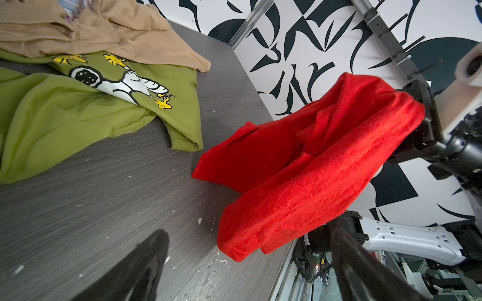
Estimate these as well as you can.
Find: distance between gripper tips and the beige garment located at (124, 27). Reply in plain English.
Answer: 0.426 meters from the fingertips.
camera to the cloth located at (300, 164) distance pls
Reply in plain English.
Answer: I'd estimate 0.219 meters.
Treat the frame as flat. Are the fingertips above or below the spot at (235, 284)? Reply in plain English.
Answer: The fingertips appear above the spot at (235, 284) in the frame.
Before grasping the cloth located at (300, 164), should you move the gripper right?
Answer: yes
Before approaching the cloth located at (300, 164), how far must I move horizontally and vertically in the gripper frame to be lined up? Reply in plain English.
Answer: It's 0.071 meters right and 0.033 meters down in the gripper's frame.
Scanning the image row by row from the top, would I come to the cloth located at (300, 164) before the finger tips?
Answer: Yes.
